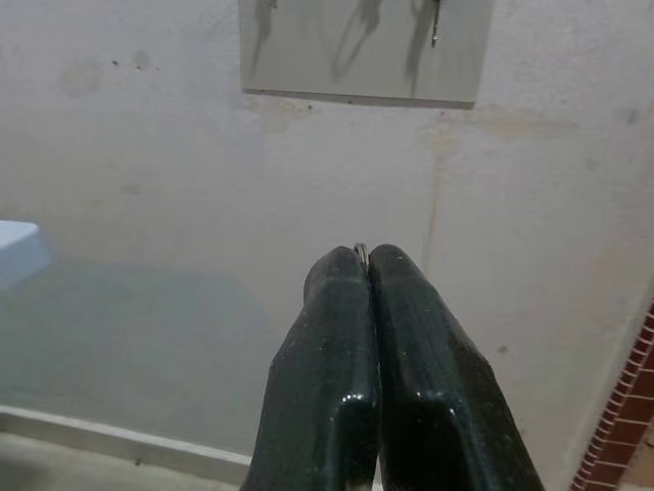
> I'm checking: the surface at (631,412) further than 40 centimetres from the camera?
yes
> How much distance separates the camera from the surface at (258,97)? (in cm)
56 centimetres
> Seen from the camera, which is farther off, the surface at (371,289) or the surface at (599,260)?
the surface at (599,260)
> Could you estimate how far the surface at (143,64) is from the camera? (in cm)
57 centimetres
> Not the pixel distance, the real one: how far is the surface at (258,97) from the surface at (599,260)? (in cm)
51 centimetres
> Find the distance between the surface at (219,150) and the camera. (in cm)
60 centimetres
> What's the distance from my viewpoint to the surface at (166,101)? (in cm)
59 centimetres
